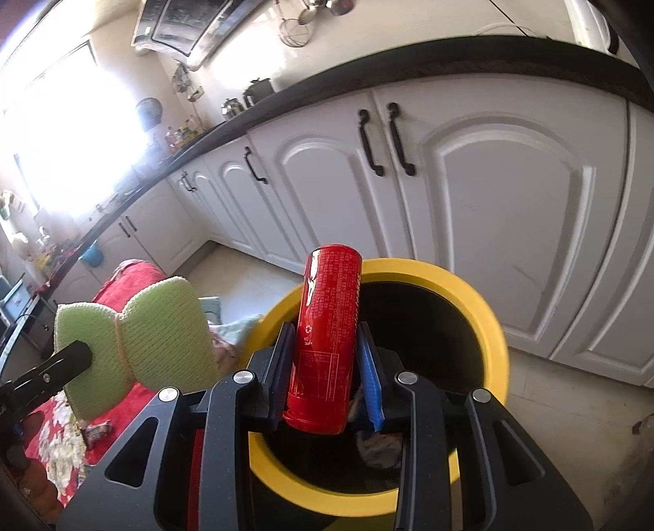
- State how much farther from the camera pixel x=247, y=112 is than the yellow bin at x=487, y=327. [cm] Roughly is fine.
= 29
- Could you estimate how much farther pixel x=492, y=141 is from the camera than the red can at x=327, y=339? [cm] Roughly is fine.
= 14
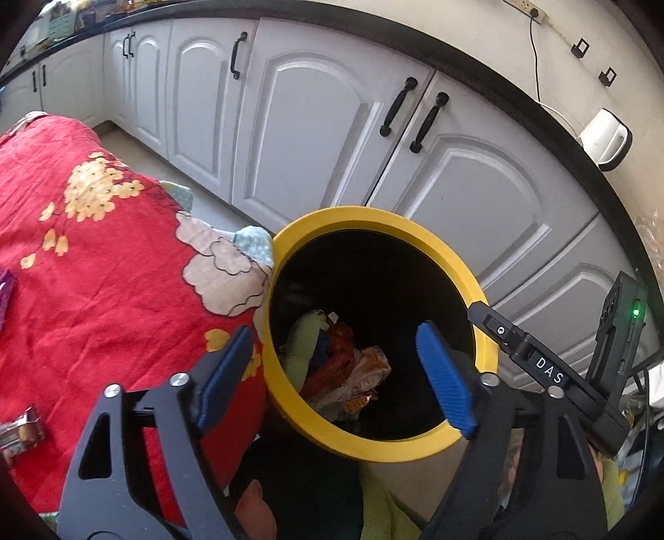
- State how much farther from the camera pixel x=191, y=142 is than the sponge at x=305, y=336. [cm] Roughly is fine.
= 34
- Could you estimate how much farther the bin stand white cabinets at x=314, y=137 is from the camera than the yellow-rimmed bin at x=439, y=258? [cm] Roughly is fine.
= 19
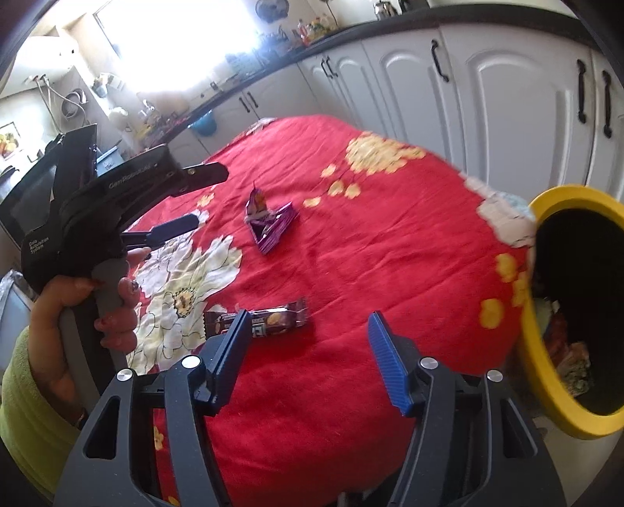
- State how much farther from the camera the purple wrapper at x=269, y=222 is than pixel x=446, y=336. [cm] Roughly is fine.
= 11
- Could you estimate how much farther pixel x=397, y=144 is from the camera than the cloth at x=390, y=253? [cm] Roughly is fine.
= 6
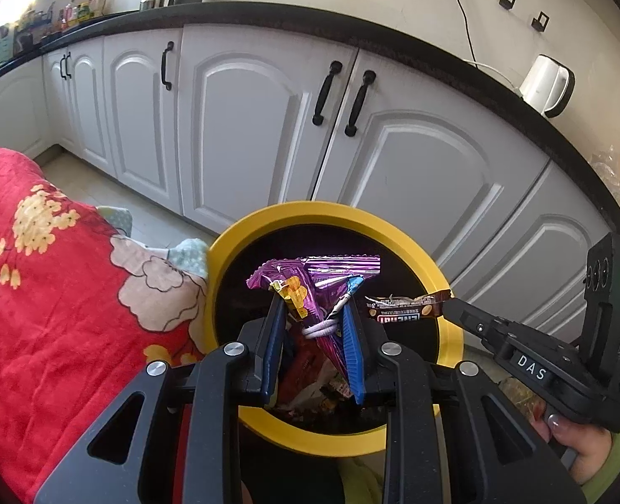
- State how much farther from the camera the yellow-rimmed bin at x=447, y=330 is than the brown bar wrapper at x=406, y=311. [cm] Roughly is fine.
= 4
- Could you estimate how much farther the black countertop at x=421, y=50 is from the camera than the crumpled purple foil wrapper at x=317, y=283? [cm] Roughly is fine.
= 15
